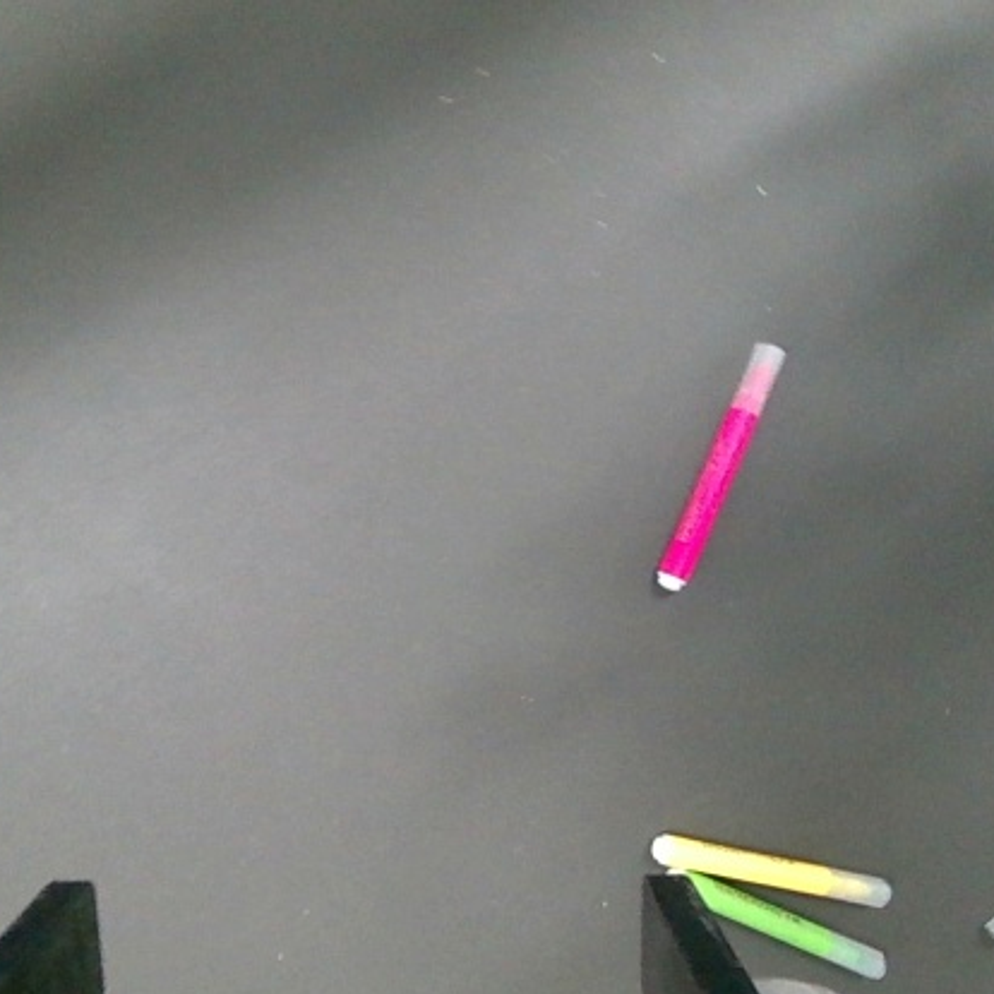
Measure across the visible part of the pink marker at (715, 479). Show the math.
True span ≈ 13.7 cm
Opposite edges: (667, 589), (774, 346)
Apparent span = √((774 − 667)² + (589 − 346)²) = 266 px
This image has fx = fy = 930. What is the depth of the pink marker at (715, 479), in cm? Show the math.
Depth = focal length × true span / apparent span = 930 × 13.7 / 266 = 47.9 cm
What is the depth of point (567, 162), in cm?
46.4
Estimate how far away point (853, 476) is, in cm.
48.9
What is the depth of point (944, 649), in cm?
50.1
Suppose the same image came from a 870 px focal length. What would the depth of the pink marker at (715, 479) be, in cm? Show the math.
Depth = focal length × true span / apparent span = 870 × 13.7 / 266 = 44.8 cm
